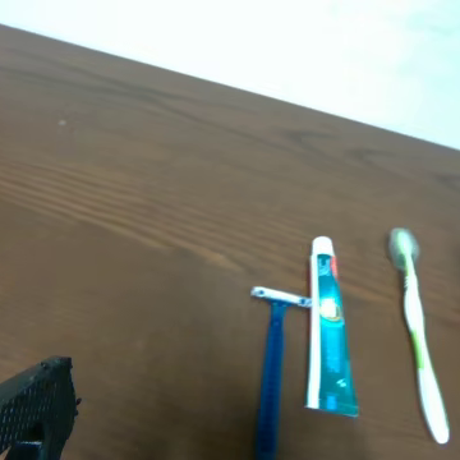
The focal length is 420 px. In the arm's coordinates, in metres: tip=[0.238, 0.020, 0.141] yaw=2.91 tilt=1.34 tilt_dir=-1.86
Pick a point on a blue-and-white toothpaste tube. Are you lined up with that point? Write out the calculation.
Blue-and-white toothpaste tube: pixel (330, 390)
Going straight down, the gripper lands: below the picture
Offset right in the picture ≈ 0.077 m
Offset up in the picture ≈ 0.084 m
Picture right, in the arm's axes = (cos(yaw), sin(yaw)) = (cos(2.91), sin(2.91)) = (-0.973, 0.230)
Picture up, in the arm's axes = (-sin(yaw), cos(yaw)) = (-0.230, -0.973)
Move = offset right × picture right + offset up × picture up = 0.077 × (-0.973, 0.230) + 0.084 × (-0.230, -0.973) = (-0.094, -0.064) m
New position = tip + move = (0.238, 0.020) + (-0.094, -0.064) = (0.144, -0.044) m
Distance to move = √((-0.094)² + (-0.064)²) = 0.114 m
Lined up (within 0.02 m)? 0.114 ≥ 0.02, so no
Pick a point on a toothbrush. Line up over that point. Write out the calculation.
Toothbrush: pixel (404, 248)
Going straight down, the gripper lands: below the picture
Offset right in the picture ≈ 0.157 m
Offset up in the picture ≈ 0.219 m
Picture right, in the arm's axes = (cos(yaw), sin(yaw)) = (cos(2.91), sin(2.91)) = (-0.973, 0.230)
Picture up, in the arm's axes = (-sin(yaw), cos(yaw)) = (-0.230, -0.973)
Move = offset right × picture right + offset up × picture up = 0.157 × (-0.973, 0.230) + 0.219 × (-0.230, -0.973) = (-0.203, -0.177) m
New position = tip + move = (0.238, 0.020) + (-0.203, -0.177) = (0.035, -0.157) m
Distance to move = √((-0.203)² + (-0.177)²) = 0.269 m
Lined up already (within 0.02 m)? 0.269 ≥ 0.02, so no
